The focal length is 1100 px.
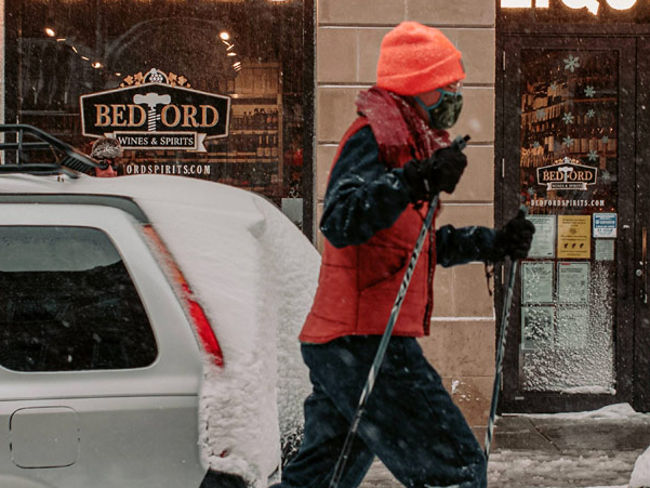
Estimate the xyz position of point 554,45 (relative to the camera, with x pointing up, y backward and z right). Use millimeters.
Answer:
(1527, -8418, 1768)

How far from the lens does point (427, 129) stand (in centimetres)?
364

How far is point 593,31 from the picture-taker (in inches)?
330

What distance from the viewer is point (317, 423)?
11.5ft

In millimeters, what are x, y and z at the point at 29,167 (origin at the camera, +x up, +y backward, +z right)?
(247, -3640, -946)

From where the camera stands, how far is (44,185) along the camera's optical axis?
3528 millimetres

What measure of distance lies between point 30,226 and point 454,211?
4994 mm

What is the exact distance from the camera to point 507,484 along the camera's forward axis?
6.30 m

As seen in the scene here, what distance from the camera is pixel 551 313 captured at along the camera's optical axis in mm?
8385

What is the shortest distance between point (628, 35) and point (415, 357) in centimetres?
568

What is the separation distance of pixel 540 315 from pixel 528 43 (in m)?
2.09

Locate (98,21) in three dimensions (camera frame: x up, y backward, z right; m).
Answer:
(1.67, -8.45, -1.69)

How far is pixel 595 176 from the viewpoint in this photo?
837cm

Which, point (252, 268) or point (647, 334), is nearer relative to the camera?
point (252, 268)

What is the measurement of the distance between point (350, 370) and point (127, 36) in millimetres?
5577

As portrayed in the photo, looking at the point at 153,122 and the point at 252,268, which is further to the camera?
the point at 153,122

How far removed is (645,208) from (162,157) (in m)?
3.69

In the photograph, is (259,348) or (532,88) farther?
(532,88)

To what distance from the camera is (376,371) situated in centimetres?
336

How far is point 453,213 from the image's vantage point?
7950 millimetres

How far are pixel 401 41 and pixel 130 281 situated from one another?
1.17 m
